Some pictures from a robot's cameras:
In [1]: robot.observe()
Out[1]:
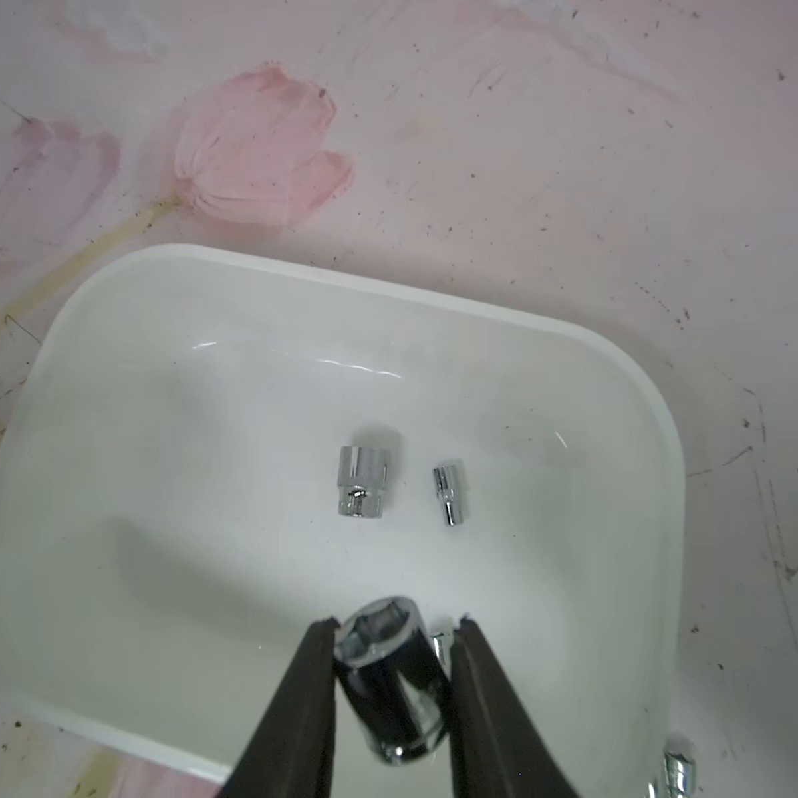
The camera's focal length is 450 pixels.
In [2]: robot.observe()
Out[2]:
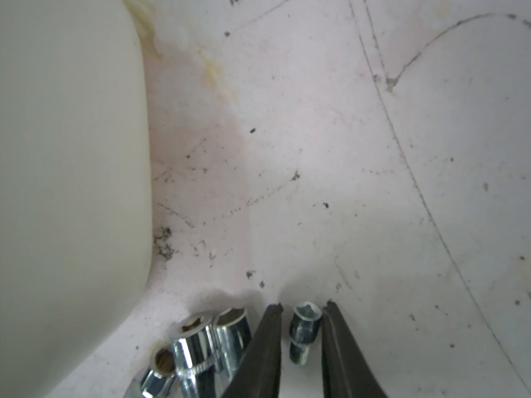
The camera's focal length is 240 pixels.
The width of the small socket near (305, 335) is 0.011 meters.
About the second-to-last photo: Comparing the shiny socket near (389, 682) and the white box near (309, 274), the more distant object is the white box.
